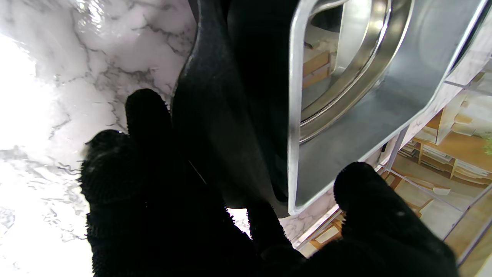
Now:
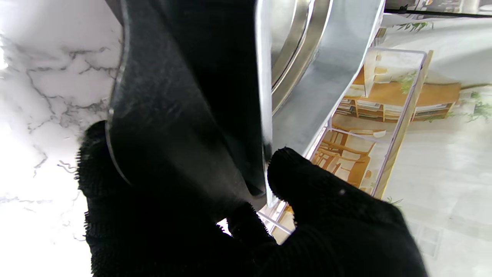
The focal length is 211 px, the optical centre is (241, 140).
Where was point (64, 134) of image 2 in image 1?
[96, 97]
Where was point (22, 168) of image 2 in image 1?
[38, 124]
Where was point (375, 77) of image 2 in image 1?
[454, 125]
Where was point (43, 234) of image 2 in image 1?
[46, 203]
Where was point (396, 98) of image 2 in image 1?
[474, 156]
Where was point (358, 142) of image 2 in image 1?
[410, 192]
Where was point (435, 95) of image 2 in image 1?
out of view
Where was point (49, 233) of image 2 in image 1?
[52, 204]
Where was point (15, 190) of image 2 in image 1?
[26, 148]
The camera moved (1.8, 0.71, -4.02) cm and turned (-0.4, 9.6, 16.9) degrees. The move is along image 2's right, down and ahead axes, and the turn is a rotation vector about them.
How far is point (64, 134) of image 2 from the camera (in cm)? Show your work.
Same point in image 1: (96, 97)
Lens distortion: small
With the camera's turn undone = (96, 97) rotated by (0.4, -9.6, -16.9) degrees = (29, 145)
Parallax in x = 29 - 64 = -35 px
Pixels from centre = 29 - 241 = -212 px
Depth = (focal length × move right - pixels from centre × move ahead) / parallax = (211 × 1.8 - (-212) × (-4.02)) / (-35) = (379.8 - 852.24) / (-35) = -472.44 / (-35) = 13.5 cm
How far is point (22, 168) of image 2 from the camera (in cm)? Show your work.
Same point in image 1: (38, 124)
Lens distortion: small
With the camera's turn undone = (38, 124) rotated by (0.4, -9.6, -16.9) degrees = (-38, 197)
Parallax in x = -38 - 22 = -60 px
Pixels from centre = -38 - 241 = -279 px
Depth = (focal length × move right - pixels from centre × move ahead) / parallax = (211 × 1.8 - (-279) × (-4.02)) / (-60) = (379.8 - 1121.58) / (-60) = -741.78 / (-60) = 12.4 cm
